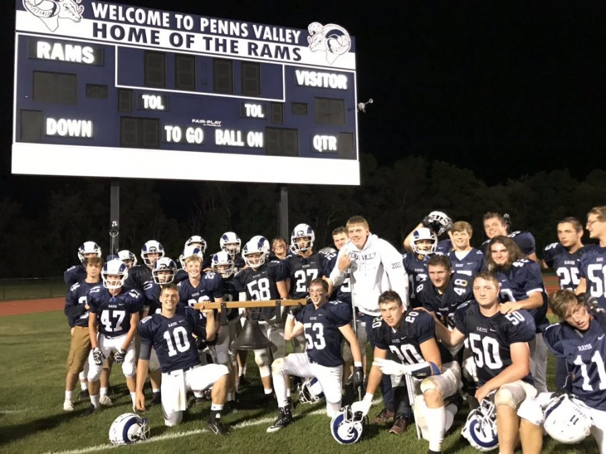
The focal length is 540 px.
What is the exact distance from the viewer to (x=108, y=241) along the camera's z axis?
46.1 m

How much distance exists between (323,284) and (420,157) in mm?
49420

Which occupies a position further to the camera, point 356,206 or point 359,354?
point 356,206

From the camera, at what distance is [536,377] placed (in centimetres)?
534

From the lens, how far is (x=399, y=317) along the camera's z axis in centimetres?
498

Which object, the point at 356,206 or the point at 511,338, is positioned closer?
the point at 511,338

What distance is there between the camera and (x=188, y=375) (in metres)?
5.89

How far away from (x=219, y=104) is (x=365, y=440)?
35.2 feet

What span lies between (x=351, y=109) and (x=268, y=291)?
372 inches

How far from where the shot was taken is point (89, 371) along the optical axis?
6.51 m

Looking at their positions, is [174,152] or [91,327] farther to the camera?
[174,152]

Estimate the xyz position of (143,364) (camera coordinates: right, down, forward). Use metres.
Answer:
(-1.75, 1.51, 5.93)

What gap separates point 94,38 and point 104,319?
8893 millimetres

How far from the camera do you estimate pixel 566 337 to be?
4258 millimetres

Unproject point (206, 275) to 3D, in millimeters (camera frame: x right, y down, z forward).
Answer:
(-1250, 627, 7000)

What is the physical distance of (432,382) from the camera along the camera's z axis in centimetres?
462

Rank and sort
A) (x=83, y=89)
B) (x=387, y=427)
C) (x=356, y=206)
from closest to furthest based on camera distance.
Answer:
(x=387, y=427), (x=83, y=89), (x=356, y=206)

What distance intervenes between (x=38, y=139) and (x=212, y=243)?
32.2 meters

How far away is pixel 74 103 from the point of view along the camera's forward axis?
42.0 feet

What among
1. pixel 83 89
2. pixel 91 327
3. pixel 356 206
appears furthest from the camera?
pixel 356 206

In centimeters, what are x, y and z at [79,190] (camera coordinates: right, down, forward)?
(-2012, -328, 4875)

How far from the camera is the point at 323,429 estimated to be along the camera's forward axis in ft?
18.0

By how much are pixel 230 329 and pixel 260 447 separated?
2.04 m
